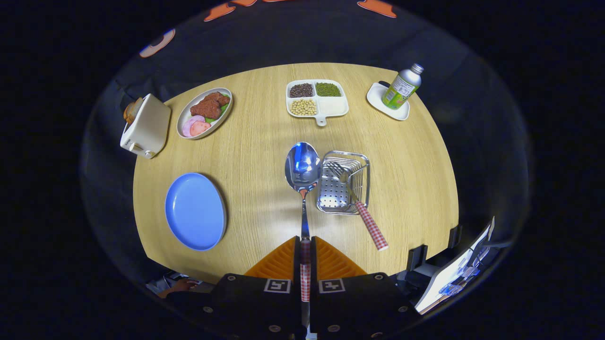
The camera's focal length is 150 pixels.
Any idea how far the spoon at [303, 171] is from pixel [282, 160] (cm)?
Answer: 16.8 centimeters
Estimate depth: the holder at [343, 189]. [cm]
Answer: 30.5 centimeters
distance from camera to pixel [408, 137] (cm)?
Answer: 33.9 centimeters
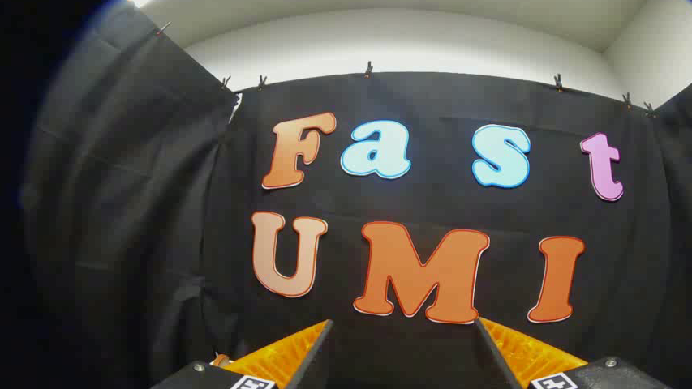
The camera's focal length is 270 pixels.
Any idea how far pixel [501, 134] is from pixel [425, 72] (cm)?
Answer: 42.6 centimeters
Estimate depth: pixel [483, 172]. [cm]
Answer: 71.4 centimeters
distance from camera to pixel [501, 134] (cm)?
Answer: 73.1 centimeters
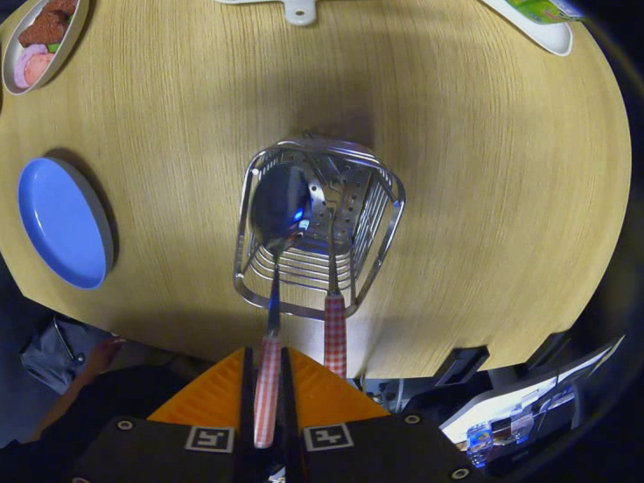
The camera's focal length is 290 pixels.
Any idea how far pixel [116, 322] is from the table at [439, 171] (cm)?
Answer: 50.4 centimeters
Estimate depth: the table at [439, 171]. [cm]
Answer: 21.3 centimeters
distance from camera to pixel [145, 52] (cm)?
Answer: 17.0 centimeters
